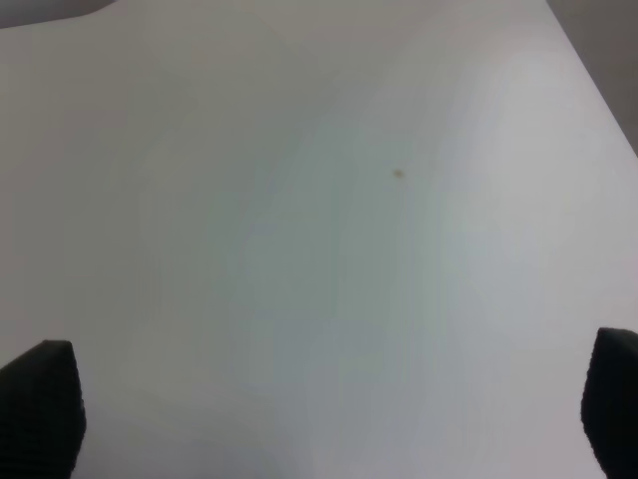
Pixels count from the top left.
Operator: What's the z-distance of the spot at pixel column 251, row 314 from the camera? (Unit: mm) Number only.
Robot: 354
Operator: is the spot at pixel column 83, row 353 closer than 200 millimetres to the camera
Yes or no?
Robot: no
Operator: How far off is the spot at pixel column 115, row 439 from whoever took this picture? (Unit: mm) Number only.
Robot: 314
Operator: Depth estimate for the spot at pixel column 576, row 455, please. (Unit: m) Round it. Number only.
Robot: 0.29
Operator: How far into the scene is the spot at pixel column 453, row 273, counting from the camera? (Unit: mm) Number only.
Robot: 362
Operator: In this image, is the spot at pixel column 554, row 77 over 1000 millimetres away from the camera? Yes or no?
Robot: no
